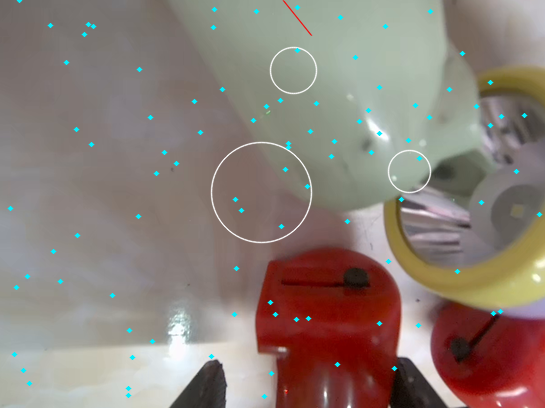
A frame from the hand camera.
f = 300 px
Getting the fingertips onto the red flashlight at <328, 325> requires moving 0.6 cm to the right, 3.5 cm up and 1.2 cm back.
